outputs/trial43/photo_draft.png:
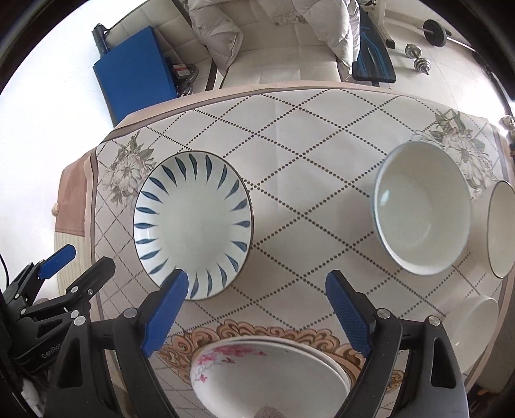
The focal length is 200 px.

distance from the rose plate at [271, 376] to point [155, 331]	18.7 cm
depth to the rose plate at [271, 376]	17.9 cm
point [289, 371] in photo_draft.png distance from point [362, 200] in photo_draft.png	20.3 cm
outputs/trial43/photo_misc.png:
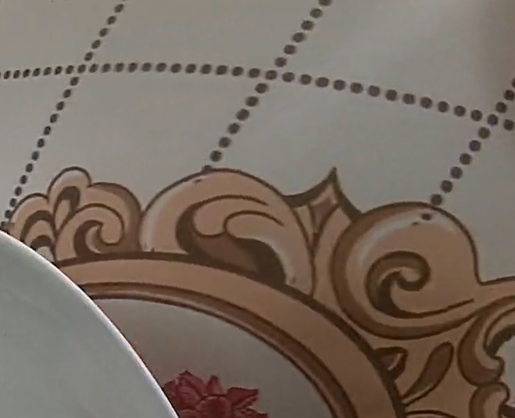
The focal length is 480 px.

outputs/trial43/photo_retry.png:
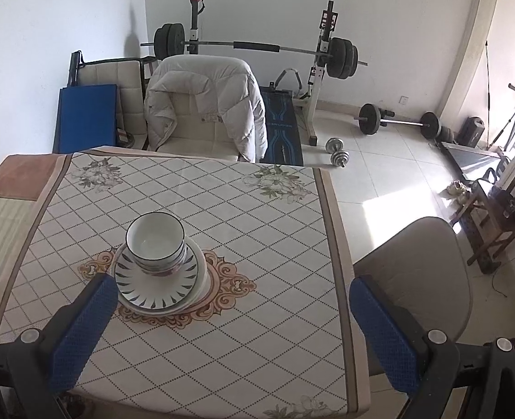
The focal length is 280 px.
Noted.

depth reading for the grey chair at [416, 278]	62.4 cm
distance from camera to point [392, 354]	7.8 cm
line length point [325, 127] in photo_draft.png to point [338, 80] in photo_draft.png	44.8 cm
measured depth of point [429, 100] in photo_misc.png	12.1 cm
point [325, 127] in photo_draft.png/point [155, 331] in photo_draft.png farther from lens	point [325, 127] in photo_draft.png
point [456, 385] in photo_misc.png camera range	11.8 cm
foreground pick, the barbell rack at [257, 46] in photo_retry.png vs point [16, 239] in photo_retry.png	point [16, 239] in photo_retry.png
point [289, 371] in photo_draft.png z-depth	17.0 cm
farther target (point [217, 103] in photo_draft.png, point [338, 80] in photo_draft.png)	point [338, 80] in photo_draft.png
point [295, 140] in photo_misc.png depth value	13.0 cm
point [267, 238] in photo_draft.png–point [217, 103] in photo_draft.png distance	19.4 cm
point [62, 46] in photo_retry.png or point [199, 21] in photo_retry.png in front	point [62, 46] in photo_retry.png
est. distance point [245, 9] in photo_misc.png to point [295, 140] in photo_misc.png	4.2 cm
